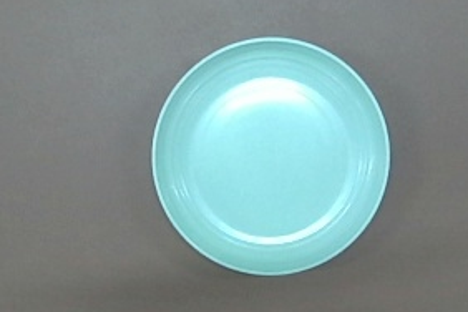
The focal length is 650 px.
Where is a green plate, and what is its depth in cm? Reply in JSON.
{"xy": [271, 155], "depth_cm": 55.6}
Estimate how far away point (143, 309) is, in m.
0.576
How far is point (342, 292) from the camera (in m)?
0.574
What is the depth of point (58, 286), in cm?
57.4
